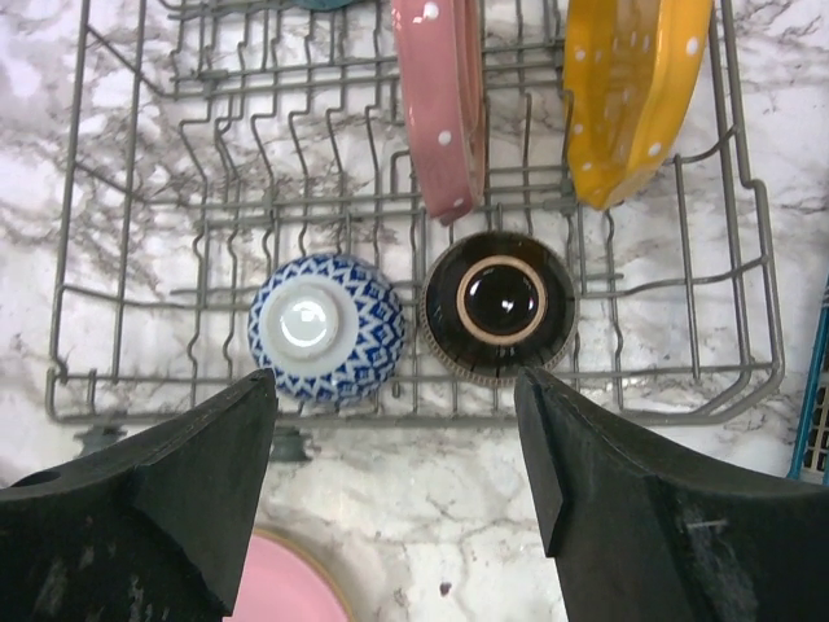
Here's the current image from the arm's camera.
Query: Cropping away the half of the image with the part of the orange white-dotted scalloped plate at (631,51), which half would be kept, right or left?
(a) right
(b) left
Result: (b)
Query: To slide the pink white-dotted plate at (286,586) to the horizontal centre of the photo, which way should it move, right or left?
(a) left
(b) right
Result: (b)
